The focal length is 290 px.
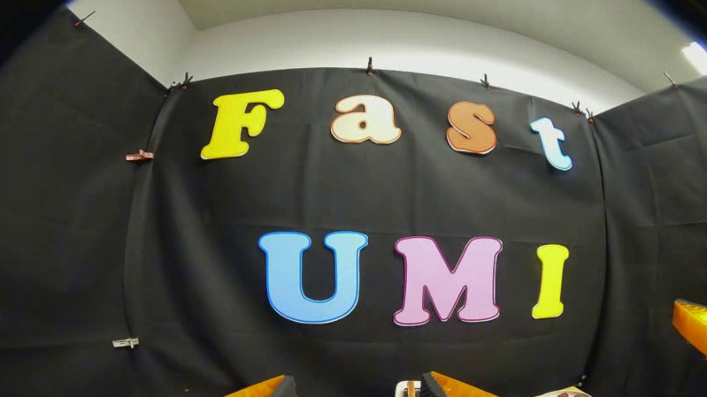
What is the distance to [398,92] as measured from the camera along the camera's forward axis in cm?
96.6

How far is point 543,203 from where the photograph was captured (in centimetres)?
80.7

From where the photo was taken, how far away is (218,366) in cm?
69.2

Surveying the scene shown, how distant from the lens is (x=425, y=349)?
71.5 cm

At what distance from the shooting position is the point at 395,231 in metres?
0.826

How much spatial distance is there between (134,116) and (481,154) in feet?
4.212

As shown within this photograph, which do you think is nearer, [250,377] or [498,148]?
[250,377]

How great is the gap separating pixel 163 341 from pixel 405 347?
82.8 centimetres

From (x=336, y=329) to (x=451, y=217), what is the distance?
1.713 feet

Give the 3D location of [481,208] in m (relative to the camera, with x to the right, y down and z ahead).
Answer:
(0.408, 0.022, 0.838)

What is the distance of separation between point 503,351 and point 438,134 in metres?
0.829

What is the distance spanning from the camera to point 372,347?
0.720m

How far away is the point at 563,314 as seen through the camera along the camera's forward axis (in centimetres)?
66.7

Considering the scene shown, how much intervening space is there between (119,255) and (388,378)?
1.008 metres

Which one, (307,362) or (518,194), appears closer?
(307,362)

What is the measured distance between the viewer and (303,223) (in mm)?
829

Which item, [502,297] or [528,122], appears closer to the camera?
[502,297]

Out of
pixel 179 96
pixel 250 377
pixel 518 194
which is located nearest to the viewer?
pixel 250 377

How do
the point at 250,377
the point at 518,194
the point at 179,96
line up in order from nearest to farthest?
the point at 250,377 < the point at 518,194 < the point at 179,96

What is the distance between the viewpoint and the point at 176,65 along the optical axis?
1070 mm

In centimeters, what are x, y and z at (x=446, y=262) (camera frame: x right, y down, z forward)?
(28.0, 20.9, 79.2)

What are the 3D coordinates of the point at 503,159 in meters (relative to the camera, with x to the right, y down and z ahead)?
(0.518, -0.176, 0.882)

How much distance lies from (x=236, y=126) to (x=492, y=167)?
89.5cm
